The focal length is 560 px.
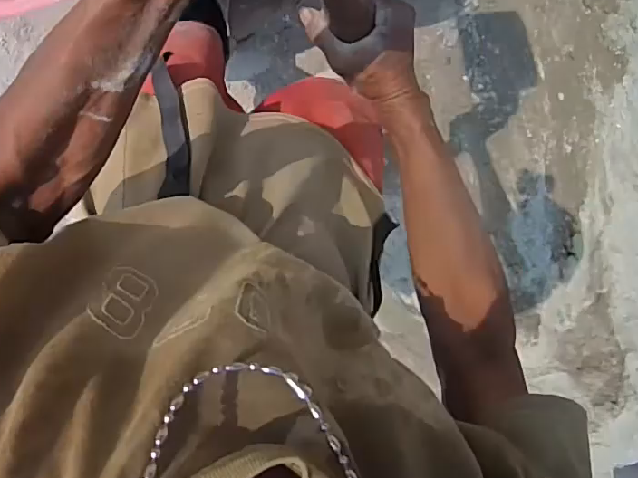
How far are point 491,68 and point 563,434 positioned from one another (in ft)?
3.520

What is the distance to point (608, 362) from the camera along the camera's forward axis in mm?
1173

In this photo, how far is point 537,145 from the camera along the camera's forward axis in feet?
4.125

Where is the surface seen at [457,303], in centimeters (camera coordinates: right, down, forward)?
(10.9, 5.1, 42.8)

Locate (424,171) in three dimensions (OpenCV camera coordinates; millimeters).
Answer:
(86, -52, 443)

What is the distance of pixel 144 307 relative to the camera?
257 millimetres

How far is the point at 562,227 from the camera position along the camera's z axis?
1.279 meters

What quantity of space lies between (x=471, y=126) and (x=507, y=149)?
10.5cm

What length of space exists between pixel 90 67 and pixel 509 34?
120.5 cm

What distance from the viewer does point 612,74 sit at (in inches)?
50.27

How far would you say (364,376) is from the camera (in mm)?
287

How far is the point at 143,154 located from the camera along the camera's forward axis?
472 mm

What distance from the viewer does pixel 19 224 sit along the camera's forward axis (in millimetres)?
272

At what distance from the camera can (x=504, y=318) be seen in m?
0.422

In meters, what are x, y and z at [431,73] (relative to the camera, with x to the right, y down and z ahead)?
(0.268, -0.365, 1.228)
